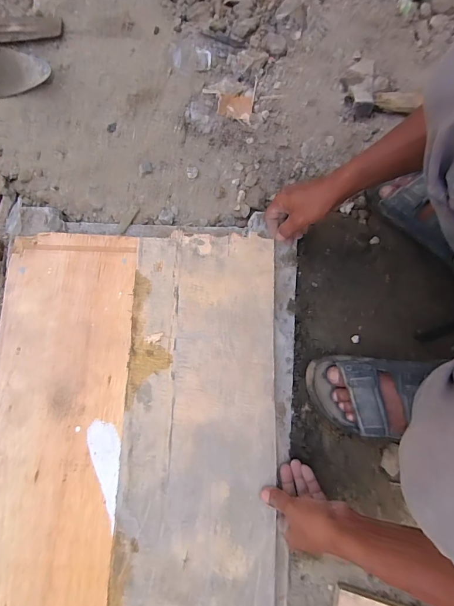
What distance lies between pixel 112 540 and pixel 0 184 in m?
0.596

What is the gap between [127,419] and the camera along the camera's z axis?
20.18 inches

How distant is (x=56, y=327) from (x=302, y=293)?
0.404 metres

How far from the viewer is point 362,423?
50.6 centimetres

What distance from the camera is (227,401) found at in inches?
20.34

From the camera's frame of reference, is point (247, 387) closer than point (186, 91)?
Yes

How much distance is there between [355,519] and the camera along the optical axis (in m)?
0.424

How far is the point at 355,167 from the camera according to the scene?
41.6 cm

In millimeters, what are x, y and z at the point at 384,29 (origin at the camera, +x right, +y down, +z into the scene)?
(314, -552, 646)

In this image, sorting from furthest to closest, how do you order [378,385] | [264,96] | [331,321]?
[264,96] > [331,321] > [378,385]

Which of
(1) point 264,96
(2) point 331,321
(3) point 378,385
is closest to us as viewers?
(3) point 378,385

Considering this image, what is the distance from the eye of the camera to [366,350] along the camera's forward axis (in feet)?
1.842

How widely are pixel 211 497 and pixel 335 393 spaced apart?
0.234 m

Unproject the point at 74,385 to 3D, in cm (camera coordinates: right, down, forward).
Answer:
(-24.1, 12.5, 52.0)

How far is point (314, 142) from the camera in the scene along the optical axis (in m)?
0.605

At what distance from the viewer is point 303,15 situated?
2.105 ft

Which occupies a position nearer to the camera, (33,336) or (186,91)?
(33,336)

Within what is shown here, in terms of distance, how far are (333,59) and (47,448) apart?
868mm

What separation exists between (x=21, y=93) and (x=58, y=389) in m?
0.538

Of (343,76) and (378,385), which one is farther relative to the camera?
(343,76)

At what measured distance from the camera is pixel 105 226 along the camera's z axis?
1.891 ft

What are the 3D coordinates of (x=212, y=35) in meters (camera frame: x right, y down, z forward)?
(-0.030, -0.538, 0.620)

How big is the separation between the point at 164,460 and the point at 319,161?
55.8cm
